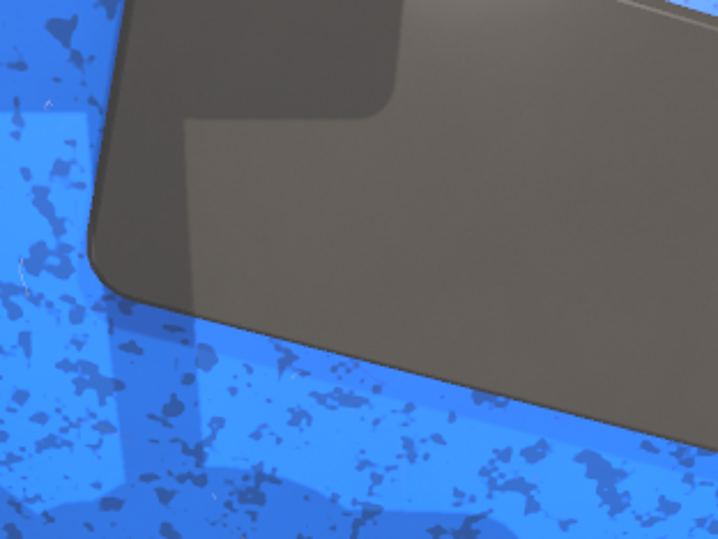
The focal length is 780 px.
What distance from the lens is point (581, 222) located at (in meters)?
0.14

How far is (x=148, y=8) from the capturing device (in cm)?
12.0

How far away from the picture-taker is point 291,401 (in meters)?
0.16

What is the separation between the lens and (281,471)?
0.17 metres

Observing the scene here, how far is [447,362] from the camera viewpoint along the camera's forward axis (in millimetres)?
147

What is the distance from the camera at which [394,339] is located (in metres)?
0.14

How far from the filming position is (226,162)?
5.13 inches
